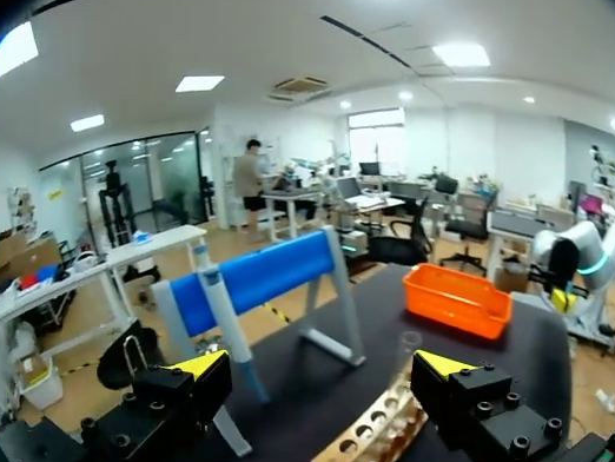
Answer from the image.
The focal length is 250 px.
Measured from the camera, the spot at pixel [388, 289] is 73 cm away.
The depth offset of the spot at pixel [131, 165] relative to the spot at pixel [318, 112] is -143 cm.
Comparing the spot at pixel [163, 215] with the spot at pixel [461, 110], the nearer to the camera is the spot at pixel [461, 110].
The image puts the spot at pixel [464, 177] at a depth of 431 cm.
